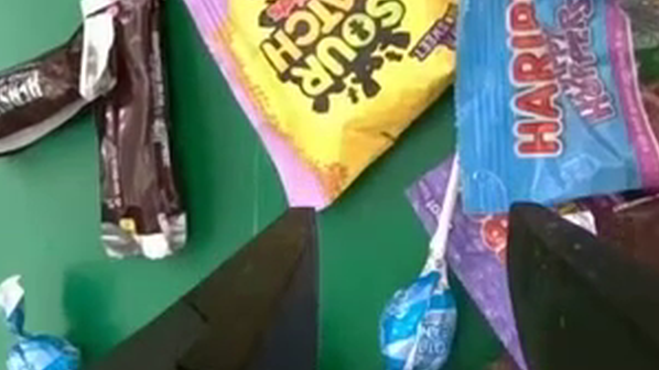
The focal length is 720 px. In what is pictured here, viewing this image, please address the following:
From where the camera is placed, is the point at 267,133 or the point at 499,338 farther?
the point at 267,133

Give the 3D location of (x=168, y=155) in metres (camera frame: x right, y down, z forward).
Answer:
(-0.049, -0.009, 0.220)

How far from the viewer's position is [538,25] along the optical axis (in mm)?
168

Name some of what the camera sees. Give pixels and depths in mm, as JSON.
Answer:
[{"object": "blue Haribo bag", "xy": [563, 86], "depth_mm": 169}]

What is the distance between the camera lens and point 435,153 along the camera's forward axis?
7.85 inches

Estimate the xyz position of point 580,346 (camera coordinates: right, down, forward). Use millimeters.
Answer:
(28, 18, 81)

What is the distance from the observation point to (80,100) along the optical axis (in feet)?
0.734

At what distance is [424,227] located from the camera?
0.654 ft

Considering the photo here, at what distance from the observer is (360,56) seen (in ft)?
0.622

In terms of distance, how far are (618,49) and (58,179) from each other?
0.180 metres

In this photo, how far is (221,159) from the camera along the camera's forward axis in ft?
0.733

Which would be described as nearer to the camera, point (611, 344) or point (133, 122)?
point (611, 344)

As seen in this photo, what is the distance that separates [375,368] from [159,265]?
0.075m

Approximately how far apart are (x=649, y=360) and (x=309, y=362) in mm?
42

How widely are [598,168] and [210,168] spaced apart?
0.114 m

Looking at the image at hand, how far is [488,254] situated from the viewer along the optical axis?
0.187m

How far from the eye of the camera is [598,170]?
6.68 inches

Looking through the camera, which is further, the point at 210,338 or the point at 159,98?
the point at 159,98
